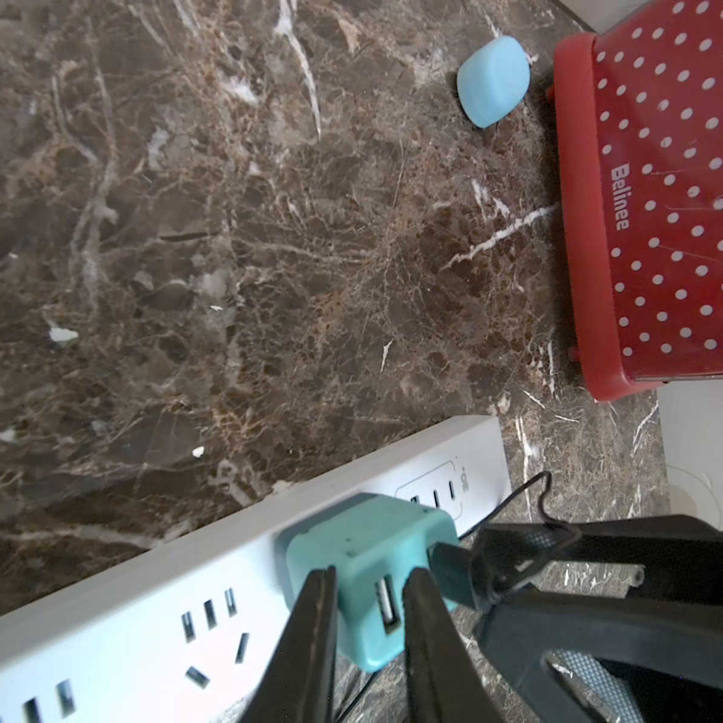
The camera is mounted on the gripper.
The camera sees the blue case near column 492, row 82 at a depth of 25.1 cm.
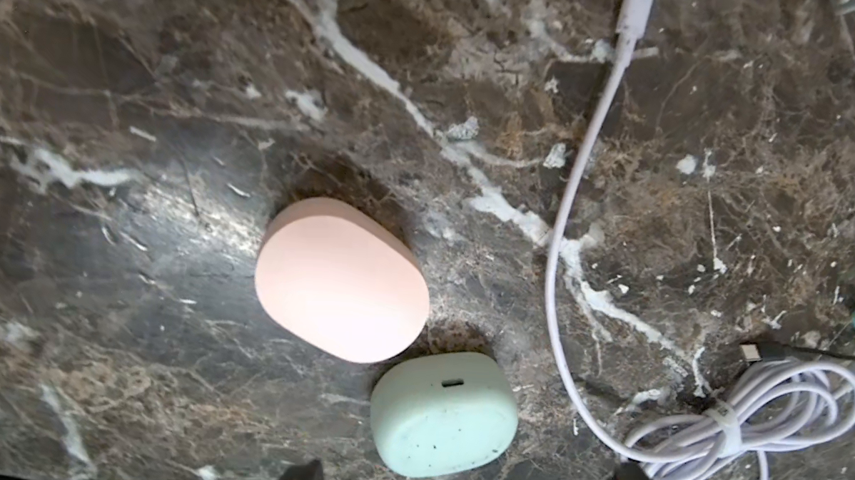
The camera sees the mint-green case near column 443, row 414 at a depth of 17.7 cm.
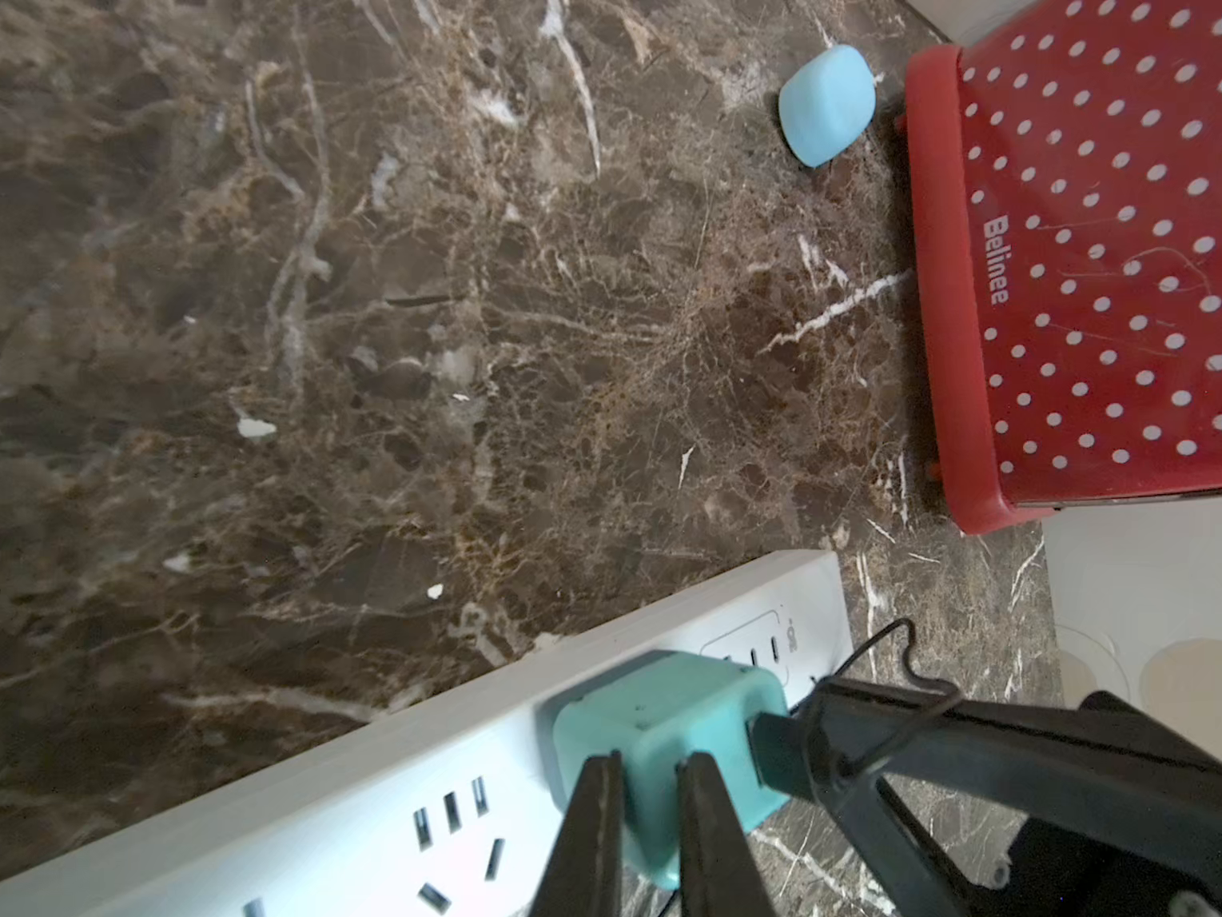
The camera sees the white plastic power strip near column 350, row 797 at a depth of 10.5 cm.
